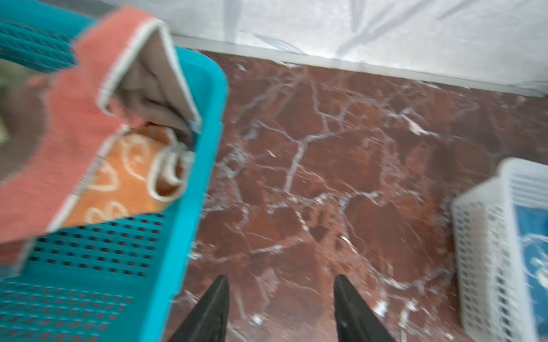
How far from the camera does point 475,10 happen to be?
0.32m

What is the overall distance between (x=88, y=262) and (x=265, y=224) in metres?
0.20

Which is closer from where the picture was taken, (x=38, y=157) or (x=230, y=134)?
(x=38, y=157)

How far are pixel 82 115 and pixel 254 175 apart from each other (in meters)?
0.20

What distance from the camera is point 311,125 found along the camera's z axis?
0.34 metres

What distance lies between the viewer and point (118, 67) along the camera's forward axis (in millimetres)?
171

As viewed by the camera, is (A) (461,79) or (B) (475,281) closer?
(B) (475,281)

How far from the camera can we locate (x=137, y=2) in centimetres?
30.4

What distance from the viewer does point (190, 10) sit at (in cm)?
31.6

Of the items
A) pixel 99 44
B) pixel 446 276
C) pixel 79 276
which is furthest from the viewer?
pixel 446 276

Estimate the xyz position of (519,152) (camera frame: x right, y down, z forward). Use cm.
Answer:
(51.7, -3.7, 42.6)

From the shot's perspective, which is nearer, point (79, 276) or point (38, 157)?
point (38, 157)

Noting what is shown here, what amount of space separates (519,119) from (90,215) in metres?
0.79

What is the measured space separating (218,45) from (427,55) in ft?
1.32

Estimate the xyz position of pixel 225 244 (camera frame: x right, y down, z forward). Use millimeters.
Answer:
(-62, 89, 277)

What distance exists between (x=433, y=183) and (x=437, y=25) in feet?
0.83

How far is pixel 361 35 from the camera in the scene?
364mm

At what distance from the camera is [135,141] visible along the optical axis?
238 mm

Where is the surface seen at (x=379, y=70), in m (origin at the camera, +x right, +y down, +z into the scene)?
(0.209, -0.185, 0.406)

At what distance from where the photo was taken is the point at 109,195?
0.794 feet

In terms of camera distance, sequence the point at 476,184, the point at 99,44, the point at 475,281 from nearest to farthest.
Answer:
the point at 99,44 < the point at 475,281 < the point at 476,184

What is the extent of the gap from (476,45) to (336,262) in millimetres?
466

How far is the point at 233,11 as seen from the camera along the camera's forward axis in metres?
0.32
